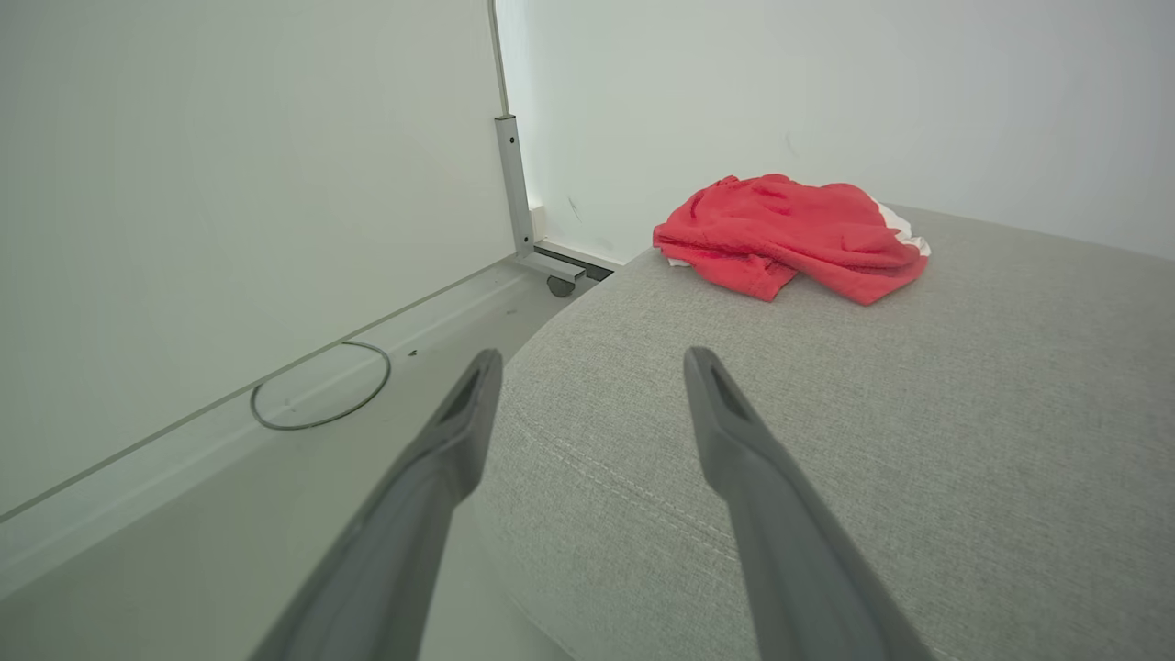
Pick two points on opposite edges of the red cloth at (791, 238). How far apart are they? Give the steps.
Actual size ≈ 19.5 cm
Edge pixels: (653, 233), (902, 242)
Size in pixels = √((902 - 653)² + (242 - 233)²) = 249 px
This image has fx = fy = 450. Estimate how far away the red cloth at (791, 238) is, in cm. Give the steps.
Depth = focal length × actual size / size in pixels = 450 × 19.5 / 249 = 35.2 cm
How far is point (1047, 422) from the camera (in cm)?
22.9
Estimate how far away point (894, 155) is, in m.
0.62
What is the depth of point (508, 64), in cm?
89.1
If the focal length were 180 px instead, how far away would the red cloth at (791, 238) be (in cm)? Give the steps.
Depth = focal length × actual size / size in pixels = 180 × 19.5 / 249 = 14.1 cm
